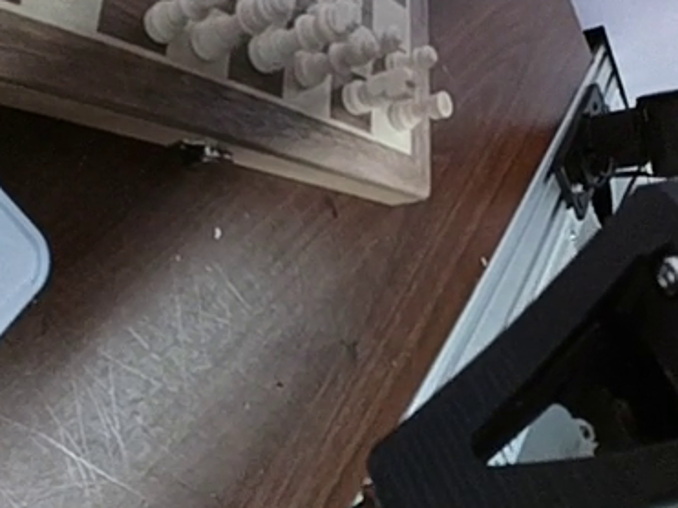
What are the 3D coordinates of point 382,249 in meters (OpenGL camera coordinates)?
(0.025, 0.003, -0.347)

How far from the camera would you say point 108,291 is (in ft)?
0.735

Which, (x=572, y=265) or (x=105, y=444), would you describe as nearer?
(x=572, y=265)

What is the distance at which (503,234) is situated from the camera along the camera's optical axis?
1.502 feet

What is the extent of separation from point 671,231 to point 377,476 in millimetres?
68

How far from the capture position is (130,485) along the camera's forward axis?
0.722ft

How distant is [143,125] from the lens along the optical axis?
22.4cm

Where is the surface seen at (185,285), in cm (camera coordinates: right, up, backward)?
(-6.4, -1.3, -25.1)

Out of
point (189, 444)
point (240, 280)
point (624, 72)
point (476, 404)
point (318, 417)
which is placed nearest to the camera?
point (476, 404)

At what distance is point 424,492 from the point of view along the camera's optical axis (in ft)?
0.278

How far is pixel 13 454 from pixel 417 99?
251 millimetres

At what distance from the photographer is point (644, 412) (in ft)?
0.394

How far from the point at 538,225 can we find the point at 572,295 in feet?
1.405

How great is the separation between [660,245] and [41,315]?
0.641ft

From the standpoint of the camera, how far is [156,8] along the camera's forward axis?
0.214 metres

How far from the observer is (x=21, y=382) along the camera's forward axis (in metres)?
0.194

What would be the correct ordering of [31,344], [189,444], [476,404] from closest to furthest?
[476,404], [31,344], [189,444]

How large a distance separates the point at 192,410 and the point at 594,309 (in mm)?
188

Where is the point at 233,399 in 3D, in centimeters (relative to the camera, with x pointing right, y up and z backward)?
(-4.7, -6.3, -26.1)

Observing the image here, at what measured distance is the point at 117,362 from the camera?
0.733 ft

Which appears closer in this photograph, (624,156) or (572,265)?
(572,265)

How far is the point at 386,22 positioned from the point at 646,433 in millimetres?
275

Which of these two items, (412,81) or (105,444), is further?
(412,81)
